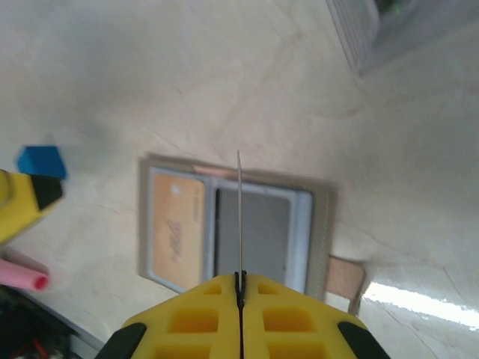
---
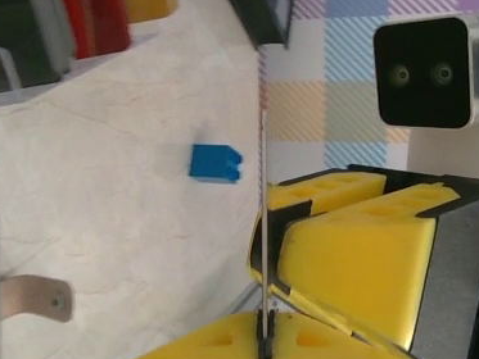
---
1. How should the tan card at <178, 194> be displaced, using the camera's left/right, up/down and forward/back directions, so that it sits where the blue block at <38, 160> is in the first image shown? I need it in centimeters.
16.4 centimetres left, 3.2 centimetres up, 8.4 centimetres forward
